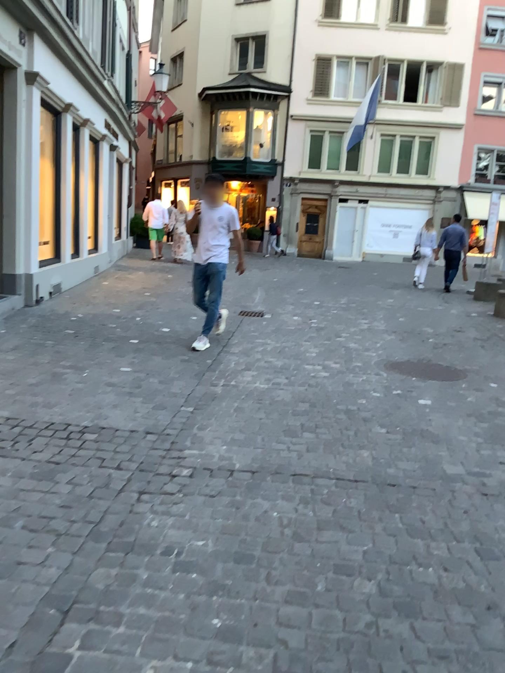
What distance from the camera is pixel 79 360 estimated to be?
4.77 meters

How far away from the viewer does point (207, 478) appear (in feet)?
9.37

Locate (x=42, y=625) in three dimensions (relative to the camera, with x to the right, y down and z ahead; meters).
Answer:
(-0.67, 0.94, 1.78)

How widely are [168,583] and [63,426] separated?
5.41 ft

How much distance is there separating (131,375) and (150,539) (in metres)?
2.33

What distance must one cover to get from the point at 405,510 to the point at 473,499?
397mm

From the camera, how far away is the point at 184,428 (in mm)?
3523

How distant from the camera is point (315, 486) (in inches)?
111

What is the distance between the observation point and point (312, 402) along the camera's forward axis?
13.6ft

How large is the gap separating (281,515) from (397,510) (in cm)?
55

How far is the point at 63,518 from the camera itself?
7.89 feet

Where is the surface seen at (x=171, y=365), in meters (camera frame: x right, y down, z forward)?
(-0.70, 0.32, 4.89)

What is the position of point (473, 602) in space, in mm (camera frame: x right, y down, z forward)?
(792, 974, 1999)

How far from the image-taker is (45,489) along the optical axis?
2629mm

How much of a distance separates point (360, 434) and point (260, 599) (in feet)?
5.76

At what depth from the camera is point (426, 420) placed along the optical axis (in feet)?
12.6

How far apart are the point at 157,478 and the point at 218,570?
0.82 metres

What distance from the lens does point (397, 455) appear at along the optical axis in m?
3.25
